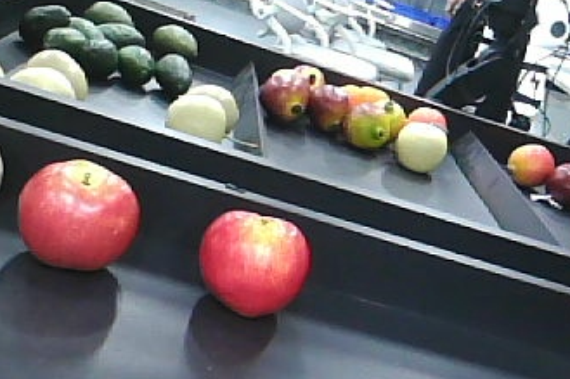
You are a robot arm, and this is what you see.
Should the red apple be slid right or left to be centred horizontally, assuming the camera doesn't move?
right
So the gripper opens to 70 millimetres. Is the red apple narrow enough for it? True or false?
False.
